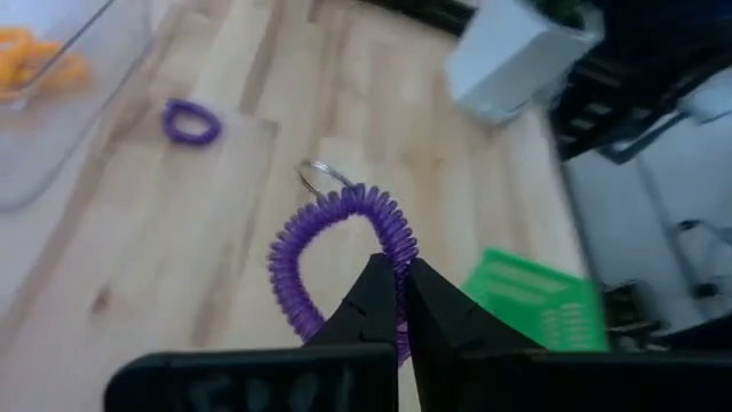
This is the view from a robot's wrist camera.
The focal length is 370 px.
[INFO] camera depth of the purple keychain at (340, 260) (inches): 13.2
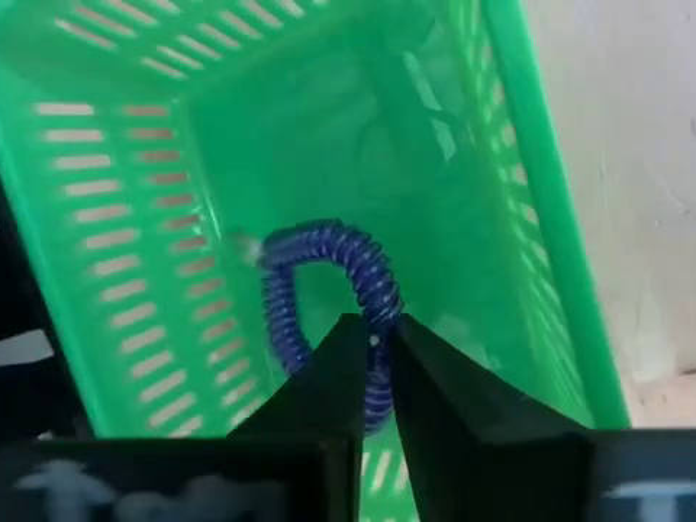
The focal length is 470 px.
[INFO] camera depth of the green slotted tray at (96, 218) (inches): 4.8
